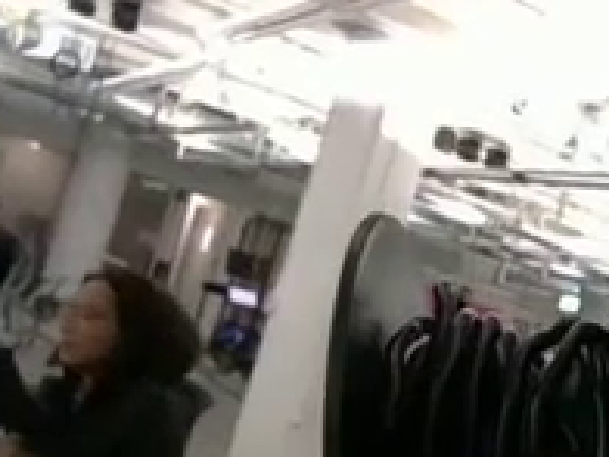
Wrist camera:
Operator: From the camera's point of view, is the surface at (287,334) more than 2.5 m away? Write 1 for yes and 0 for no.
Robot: 1
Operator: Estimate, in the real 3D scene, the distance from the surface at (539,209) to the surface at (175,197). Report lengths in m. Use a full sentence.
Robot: The 3D distance between the surface at (539,209) and the surface at (175,197) comes to 1.97 m.
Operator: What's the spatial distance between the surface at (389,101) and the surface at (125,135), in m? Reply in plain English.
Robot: Straight-line distance, the surface at (389,101) to the surface at (125,135): 1.42 m.
